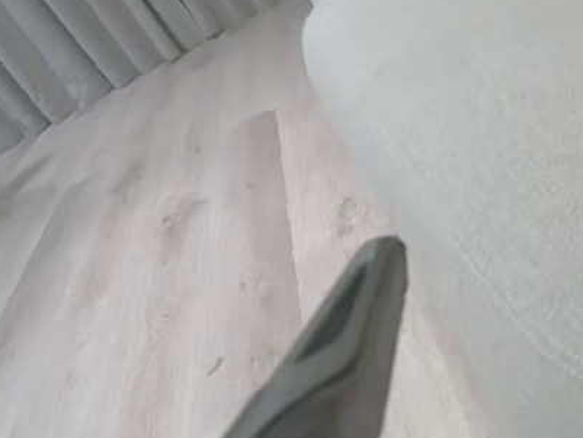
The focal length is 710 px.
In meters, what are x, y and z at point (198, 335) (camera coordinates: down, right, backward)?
(0.194, -0.144, -1.311)

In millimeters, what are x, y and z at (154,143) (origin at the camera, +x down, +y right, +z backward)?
(-232, -391, -2417)

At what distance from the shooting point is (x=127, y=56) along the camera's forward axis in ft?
11.131

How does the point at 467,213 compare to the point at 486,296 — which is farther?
the point at 467,213

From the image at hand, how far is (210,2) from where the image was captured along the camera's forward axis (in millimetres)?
3308

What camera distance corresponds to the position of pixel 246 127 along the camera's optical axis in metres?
2.072

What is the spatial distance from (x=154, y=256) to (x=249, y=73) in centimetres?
103.2

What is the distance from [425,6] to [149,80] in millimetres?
2524

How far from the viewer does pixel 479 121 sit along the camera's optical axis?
55.7cm

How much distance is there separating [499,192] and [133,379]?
964 millimetres

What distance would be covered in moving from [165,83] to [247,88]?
745 millimetres

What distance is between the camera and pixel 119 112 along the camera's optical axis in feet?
9.824

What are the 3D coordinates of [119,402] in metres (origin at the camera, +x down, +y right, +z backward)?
(0.290, -0.256, -1.280)

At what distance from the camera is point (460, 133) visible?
1.870 ft

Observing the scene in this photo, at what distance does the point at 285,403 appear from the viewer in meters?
0.080

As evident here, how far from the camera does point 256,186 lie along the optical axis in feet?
5.556

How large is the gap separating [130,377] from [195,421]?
0.249 m

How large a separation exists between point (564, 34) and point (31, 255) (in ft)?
5.906

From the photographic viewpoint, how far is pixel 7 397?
1524mm
